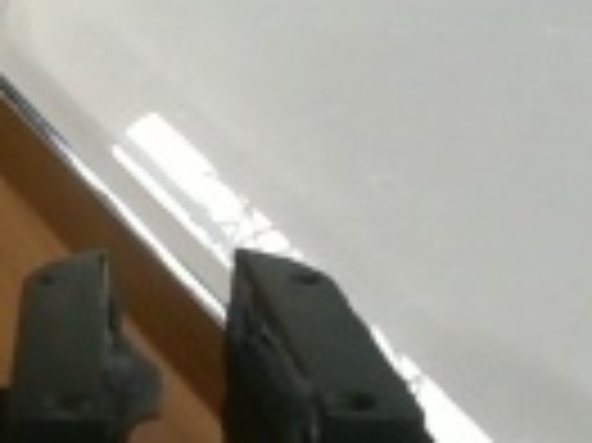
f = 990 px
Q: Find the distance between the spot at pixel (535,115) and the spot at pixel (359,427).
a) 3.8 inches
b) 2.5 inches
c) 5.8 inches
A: a
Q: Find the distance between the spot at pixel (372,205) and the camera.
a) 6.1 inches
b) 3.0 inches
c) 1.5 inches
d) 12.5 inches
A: a
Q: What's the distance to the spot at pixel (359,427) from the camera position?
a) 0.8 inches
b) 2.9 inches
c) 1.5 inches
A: b
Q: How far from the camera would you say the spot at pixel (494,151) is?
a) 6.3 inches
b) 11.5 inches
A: a
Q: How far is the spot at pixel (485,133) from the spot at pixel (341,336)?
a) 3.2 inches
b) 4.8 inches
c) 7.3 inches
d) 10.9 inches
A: a
